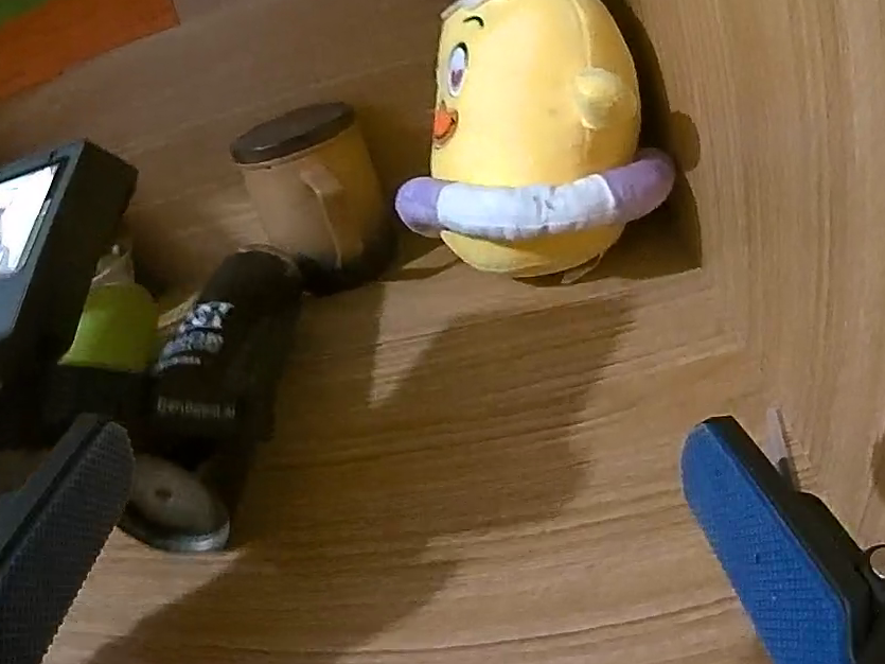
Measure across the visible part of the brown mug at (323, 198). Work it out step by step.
True size ≈ 8.4 cm
Endpoints: (263, 224), (376, 176)
Size in the image = sqrt((376 - 263)^2 + (224 - 176)^2) = 123 px
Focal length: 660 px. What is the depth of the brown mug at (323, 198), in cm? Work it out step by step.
Distance from the camera = focal length * true size / size in the image = 660 * 8.4 / 123 = 45.1 cm
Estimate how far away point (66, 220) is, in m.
0.181
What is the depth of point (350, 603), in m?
0.219
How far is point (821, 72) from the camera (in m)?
0.150
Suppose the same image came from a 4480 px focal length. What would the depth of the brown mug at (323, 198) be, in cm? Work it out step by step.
Distance from the camera = focal length * true size / size in the image = 4480 * 8.4 / 123 = 306.0 cm
